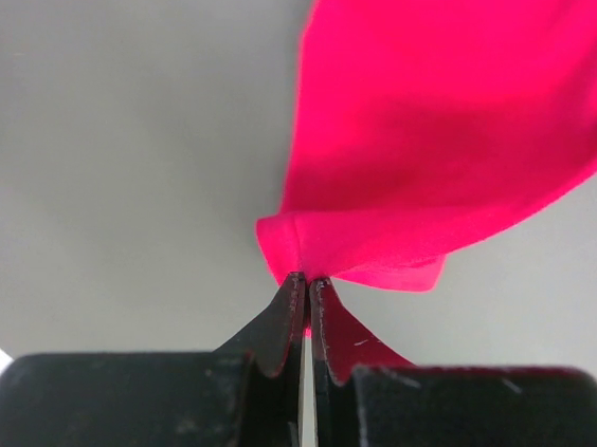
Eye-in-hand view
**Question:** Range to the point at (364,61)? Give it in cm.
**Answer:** 17.2 centimetres

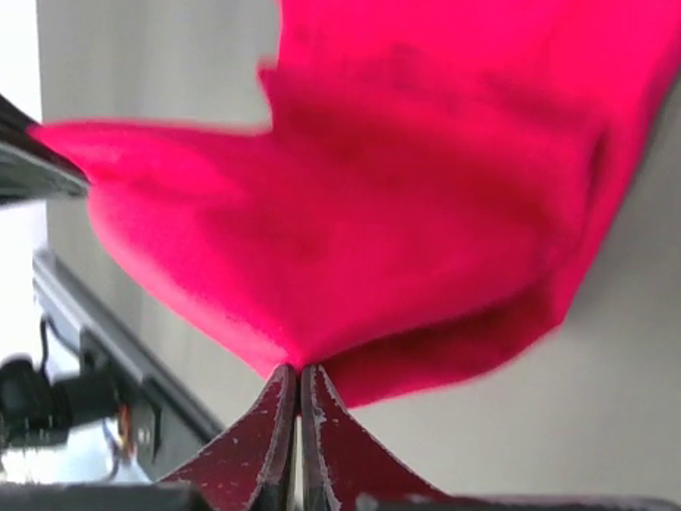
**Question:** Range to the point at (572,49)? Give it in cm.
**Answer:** 23.0 centimetres

